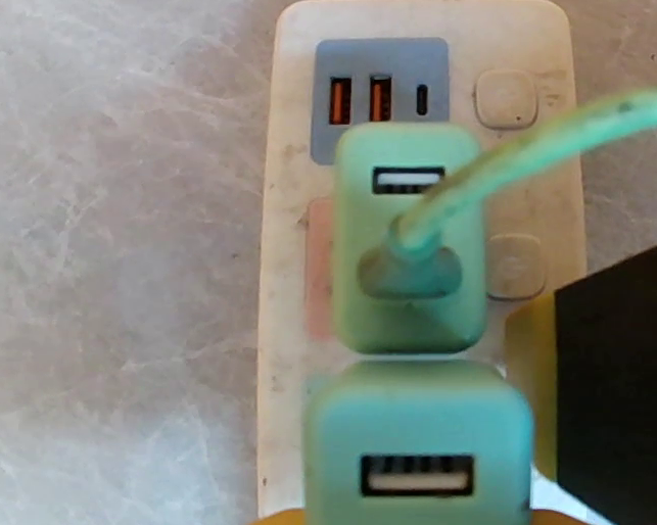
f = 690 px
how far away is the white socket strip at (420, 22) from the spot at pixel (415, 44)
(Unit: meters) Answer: approx 0.007 m
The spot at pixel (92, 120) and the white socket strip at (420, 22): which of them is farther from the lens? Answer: I think the spot at pixel (92, 120).
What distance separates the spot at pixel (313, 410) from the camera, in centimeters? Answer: Looks like 7.5 cm.
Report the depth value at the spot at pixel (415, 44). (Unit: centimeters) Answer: 16.4 cm.
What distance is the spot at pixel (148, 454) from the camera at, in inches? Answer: Maybe 7.5 in.
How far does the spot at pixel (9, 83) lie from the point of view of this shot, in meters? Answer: It's about 0.218 m away.
